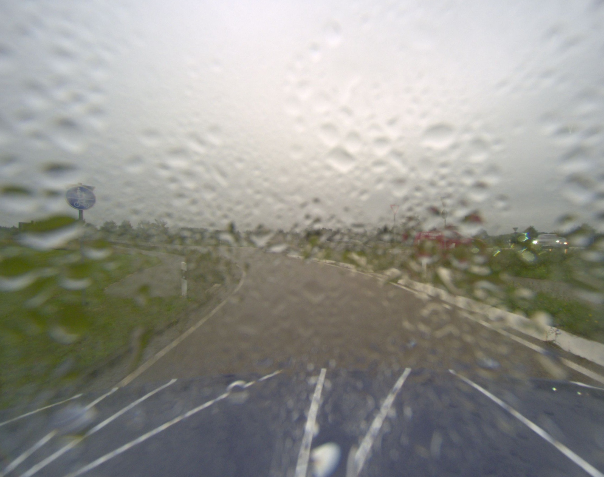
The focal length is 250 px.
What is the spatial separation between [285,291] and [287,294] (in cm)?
48

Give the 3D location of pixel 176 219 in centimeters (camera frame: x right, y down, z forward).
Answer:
(-332, -51, 710)

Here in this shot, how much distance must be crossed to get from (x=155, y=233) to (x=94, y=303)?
81.6 metres

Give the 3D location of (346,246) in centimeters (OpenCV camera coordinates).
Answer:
(399, 74, 2118)

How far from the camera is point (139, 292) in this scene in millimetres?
9172

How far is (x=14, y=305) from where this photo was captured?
291 inches

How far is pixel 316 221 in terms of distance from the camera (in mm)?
44162

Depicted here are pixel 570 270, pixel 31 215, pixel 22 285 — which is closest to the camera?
pixel 31 215

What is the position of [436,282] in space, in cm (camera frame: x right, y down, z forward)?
(414, 134, 725)

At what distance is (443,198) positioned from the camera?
1467cm

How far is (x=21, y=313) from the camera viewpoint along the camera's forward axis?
677 cm

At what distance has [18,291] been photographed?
879cm

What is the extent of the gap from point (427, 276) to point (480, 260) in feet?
18.5

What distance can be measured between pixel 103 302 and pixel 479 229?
90973mm

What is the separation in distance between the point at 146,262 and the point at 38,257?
5997 millimetres

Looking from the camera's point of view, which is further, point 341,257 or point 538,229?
point 538,229

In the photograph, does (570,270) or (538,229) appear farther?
(538,229)

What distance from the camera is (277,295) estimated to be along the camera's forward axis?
8039mm

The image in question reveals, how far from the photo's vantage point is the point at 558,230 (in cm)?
5474

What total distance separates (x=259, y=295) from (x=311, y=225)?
36410mm

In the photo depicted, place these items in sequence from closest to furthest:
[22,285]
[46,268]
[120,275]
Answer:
[22,285]
[120,275]
[46,268]

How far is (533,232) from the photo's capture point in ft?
191

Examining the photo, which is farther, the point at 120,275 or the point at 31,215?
the point at 120,275
